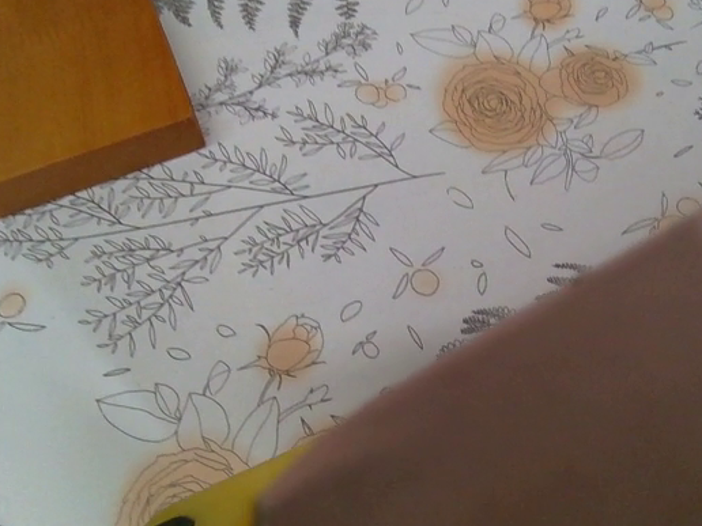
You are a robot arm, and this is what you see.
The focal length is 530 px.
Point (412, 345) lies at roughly 16 cm from the camera.
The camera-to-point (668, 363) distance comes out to 16 cm.
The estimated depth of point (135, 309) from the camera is 17 cm.
